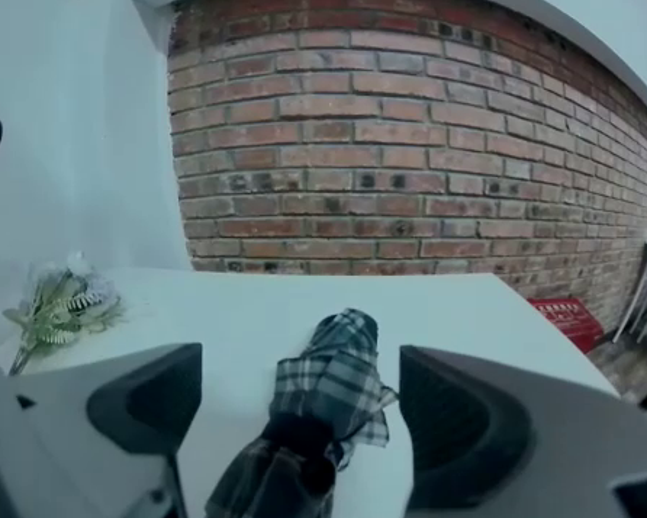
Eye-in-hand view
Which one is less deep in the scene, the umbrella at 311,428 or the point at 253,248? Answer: umbrella at 311,428
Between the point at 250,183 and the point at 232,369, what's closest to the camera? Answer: point at 232,369
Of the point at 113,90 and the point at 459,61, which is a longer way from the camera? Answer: point at 459,61
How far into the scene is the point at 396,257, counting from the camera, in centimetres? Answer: 60.1
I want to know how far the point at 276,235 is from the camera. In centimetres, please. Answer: 56.6
